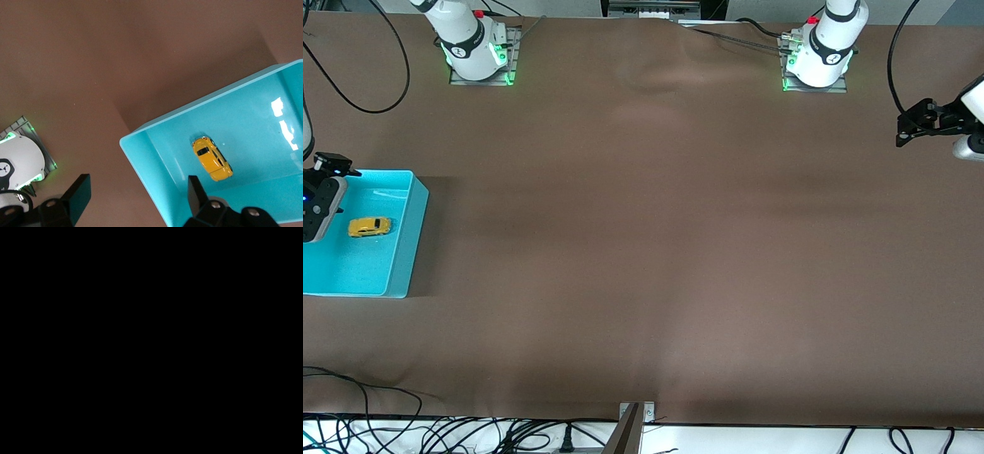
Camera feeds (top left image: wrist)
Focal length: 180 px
Q: Let's figure out how wide the car seen at column 212, row 158 is.
A: 4.7 centimeters.
Q: What's the range from the camera to the car seen at column 212, row 158?
A: 37.3 centimeters.
Q: Need the car seen at column 212, row 158's length.
A: 10.2 centimeters.
Q: How far does the camera sit from the bin seen at column 161, row 156?
A: 45.3 centimeters.
